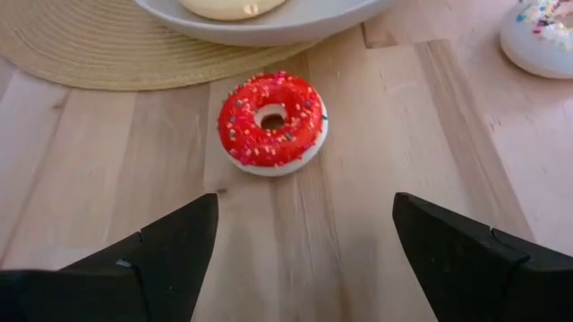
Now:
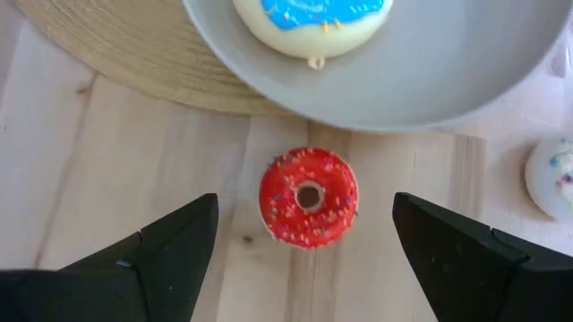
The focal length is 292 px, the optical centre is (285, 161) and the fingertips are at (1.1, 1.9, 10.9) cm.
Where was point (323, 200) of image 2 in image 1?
[285, 116]
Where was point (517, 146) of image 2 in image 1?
[486, 36]
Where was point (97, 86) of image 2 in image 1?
[70, 99]
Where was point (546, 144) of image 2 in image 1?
[508, 14]
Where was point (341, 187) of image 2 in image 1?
[299, 94]
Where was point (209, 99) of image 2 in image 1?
[171, 79]
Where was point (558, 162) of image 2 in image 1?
[525, 16]
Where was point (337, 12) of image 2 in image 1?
out of view
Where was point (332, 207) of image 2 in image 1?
[294, 114]
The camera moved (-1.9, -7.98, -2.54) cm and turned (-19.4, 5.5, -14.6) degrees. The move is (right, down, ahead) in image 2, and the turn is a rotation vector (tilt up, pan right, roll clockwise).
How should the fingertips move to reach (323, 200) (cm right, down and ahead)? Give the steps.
Same point in image 1: (285, 116)
Lens distortion: small
Corrected for the turn = (285, 116) rotated by (19.4, -5.5, 14.6) degrees = (282, 3)
Parallax in y = 3 - 200 = -197 px
Pixels from centre = 3 - 161 = -158 px
Depth = (focal length * move down - pixels from centre * move ahead) / parallax = (292 * (-7.98) - (-158) * (-2.54)) / (-197) = (-2330.16 - 401.32) / (-197) = -2731.48 / (-197) = 13.9 cm
Right of the camera = (x - centre x) * depth / focal length = (323 - 285) * 13.9 / 292 = 1.8 cm
Down from the camera = (y - centre y) * depth / focal length = (200 - 161) * 13.9 / 292 = 1.9 cm
Offset = (right, down, depth) - fingertips = (1.8, 1.9, 13.9) - (1.1, 1.9, 10.9) = (0.7, 0.0, 3.0) cm
Between the fingers? no
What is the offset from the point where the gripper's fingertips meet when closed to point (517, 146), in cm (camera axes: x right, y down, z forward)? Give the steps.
Same point in image 1: (486, 36)
Lens distortion: small
Corrected for the turn = (486, 36) rotated by (19.4, -5.5, 14.6) degrees = (521, -25)
Parallax in y = -25 - 146 = -171 px
Pixels from centre = -25 - 161 = -186 px
Depth = (focal length * move down - pixels from centre * move ahead) / parallax = (292 * (-7.98) - (-186) * (-2.54)) / (-171) = (-2330.16 - 472.44) / (-171) = -2802.6 / (-171) = 16.4 cm
Right of the camera ~ 13.2 cm
Down from the camera ~ -0.9 cm
Offset = (right, down, depth) - fingertips = (13.2, -0.9, 16.4) - (1.1, 1.9, 10.9) = (12.1, -2.8, 5.5) cm
Between the fingers? no
